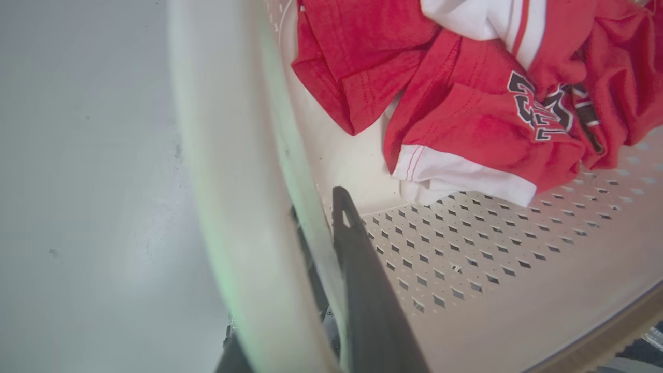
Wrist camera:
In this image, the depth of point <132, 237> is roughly 362 millimeters.
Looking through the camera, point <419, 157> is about 224 millimeters away.
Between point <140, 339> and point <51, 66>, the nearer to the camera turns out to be point <51, 66>.
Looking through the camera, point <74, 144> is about 340 millimeters away.
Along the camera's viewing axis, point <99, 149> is 345 millimeters out.
